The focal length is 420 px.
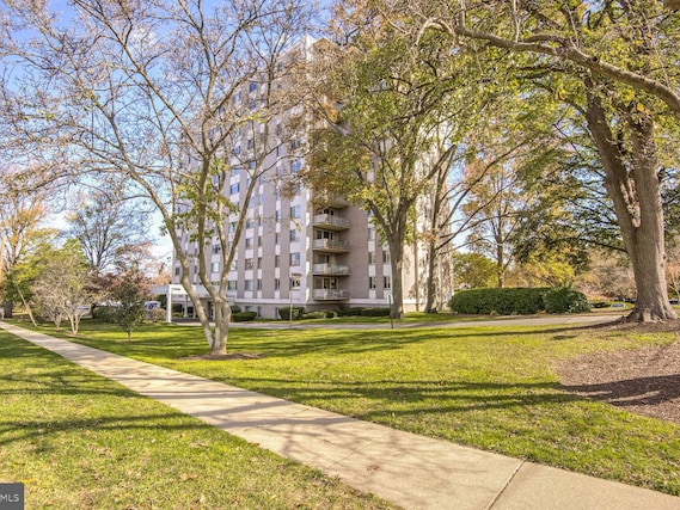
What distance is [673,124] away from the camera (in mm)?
11013

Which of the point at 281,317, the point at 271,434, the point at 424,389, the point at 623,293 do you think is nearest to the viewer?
the point at 271,434

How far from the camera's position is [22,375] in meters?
8.87

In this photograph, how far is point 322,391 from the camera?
24.0ft

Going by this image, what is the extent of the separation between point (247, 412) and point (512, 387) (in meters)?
4.20

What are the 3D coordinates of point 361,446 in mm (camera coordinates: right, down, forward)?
(235, 2127, 4736)

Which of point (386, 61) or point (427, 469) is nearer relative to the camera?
point (427, 469)

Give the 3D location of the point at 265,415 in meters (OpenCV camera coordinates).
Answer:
(-1.05, 2.26, 5.96)

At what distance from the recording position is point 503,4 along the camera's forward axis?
807 centimetres

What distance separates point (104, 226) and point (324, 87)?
3515 centimetres

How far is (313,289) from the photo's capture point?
37.1 meters

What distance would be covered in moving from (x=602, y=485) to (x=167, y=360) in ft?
33.8

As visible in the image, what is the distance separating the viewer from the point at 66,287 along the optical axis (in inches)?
912

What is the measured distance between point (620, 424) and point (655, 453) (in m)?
0.81

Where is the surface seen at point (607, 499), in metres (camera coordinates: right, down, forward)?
(2.13, 1.96, 3.48)

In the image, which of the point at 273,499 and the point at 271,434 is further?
the point at 271,434

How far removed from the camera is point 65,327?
28687 millimetres

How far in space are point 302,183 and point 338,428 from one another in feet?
67.4

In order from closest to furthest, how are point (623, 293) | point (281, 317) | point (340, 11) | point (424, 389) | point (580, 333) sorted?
1. point (424, 389)
2. point (580, 333)
3. point (340, 11)
4. point (281, 317)
5. point (623, 293)

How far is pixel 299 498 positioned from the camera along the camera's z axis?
138 inches

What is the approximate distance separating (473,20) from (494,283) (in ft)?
115

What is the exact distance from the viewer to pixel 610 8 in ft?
34.3

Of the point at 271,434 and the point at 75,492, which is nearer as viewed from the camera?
the point at 75,492
